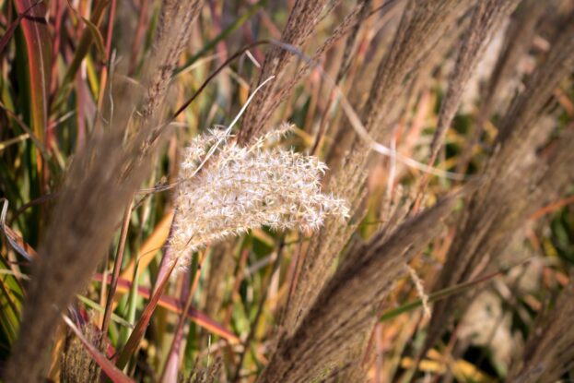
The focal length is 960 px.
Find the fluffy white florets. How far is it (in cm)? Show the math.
Location: (245, 192)
Endpoints: (175, 203), (319, 181)
Span in pixels = √((319 - 175)² + (203 - 181)²) = 146 px
Physical span ≈ 12.0 cm
Depth = focal length × physical span / span in pixels = 960 × 12.0 / 146 = 78.9 cm
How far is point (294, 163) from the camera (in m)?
0.799
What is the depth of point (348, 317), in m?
0.716
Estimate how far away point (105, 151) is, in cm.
59.1
